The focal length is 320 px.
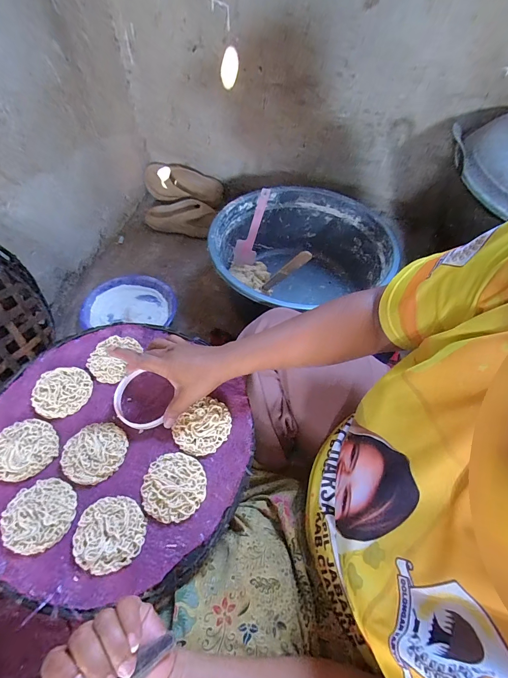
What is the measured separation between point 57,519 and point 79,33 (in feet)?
3.027

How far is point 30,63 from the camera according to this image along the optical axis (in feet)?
1.983

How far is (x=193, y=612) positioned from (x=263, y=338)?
30.4 centimetres

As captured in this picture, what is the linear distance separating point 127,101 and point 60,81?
9.75 inches

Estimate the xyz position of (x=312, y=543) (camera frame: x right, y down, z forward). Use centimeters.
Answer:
(7.1, 24.6, 37.7)

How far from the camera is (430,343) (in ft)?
0.938

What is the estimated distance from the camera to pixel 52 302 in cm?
74.1

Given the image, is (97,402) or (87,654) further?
(97,402)

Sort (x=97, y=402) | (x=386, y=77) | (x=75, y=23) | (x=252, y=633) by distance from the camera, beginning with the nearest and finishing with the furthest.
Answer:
(x=252, y=633), (x=97, y=402), (x=75, y=23), (x=386, y=77)

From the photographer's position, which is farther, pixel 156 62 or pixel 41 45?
pixel 156 62

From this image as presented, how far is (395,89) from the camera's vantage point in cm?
78.2

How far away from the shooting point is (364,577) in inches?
9.70

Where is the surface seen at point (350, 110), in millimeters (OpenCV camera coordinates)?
(243, -572, 837)

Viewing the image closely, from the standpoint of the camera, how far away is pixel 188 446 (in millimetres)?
407

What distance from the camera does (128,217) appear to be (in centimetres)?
97.1

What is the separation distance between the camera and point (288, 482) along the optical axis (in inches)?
19.05

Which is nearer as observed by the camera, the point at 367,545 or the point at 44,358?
the point at 367,545

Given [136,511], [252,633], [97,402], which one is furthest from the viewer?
[97,402]

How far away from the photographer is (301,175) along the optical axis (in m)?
1.025

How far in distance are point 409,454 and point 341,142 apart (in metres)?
0.909

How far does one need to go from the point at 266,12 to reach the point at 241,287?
0.628 m

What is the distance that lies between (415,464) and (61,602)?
369 mm

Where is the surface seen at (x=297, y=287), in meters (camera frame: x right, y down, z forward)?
(0.117, -0.136, 0.878)
